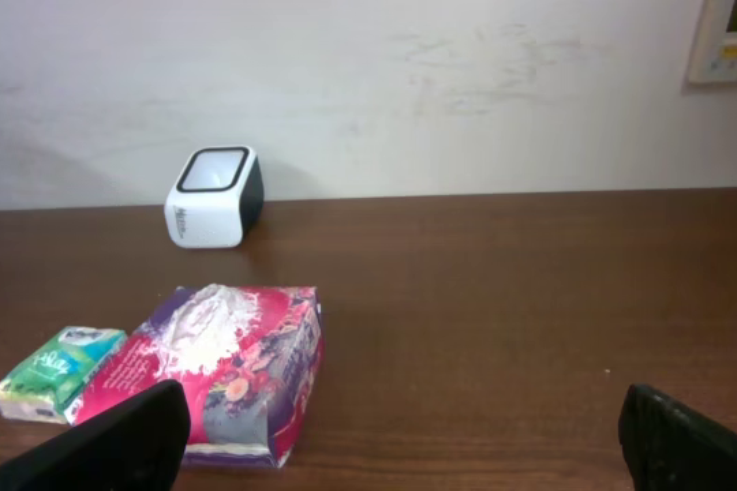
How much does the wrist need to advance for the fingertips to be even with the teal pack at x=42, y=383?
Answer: About 162 mm, forward only.
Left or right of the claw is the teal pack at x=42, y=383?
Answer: Pretty sure it's left.
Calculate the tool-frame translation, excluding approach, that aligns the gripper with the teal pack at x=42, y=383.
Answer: Go 249 mm to the left and 143 mm down.
